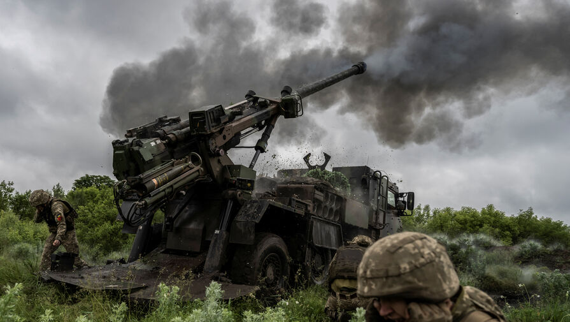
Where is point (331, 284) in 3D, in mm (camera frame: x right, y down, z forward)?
(506, 1337, 4457)

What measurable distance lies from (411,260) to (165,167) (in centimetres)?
474

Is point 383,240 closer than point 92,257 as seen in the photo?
Yes

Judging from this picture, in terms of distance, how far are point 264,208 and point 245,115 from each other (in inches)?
78.2

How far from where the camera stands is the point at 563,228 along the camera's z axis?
23359 millimetres

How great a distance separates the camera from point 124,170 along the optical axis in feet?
18.8

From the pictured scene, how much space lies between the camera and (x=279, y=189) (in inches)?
327

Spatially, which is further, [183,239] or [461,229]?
[461,229]

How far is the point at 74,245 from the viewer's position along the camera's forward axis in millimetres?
7273

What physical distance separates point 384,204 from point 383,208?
15cm

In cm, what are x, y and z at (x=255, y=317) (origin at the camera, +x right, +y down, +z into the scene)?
(-27, 143, 374)

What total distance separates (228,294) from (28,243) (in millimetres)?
11936

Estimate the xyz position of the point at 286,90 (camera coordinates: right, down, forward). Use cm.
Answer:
(4, -150, 880)

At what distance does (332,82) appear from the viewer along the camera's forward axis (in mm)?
10555

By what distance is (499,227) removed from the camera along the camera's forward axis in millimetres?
27188

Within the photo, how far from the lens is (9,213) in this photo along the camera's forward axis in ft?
63.8

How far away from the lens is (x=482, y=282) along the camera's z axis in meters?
9.95

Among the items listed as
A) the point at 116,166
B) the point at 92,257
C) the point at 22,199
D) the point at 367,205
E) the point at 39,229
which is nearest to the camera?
the point at 116,166

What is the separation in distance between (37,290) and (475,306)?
6.30 metres

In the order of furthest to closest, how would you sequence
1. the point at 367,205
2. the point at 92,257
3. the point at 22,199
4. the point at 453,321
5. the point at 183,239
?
the point at 22,199
the point at 92,257
the point at 367,205
the point at 183,239
the point at 453,321

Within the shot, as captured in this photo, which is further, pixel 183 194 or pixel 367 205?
pixel 367 205

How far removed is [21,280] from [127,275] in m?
1.88

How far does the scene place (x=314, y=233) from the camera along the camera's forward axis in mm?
7777
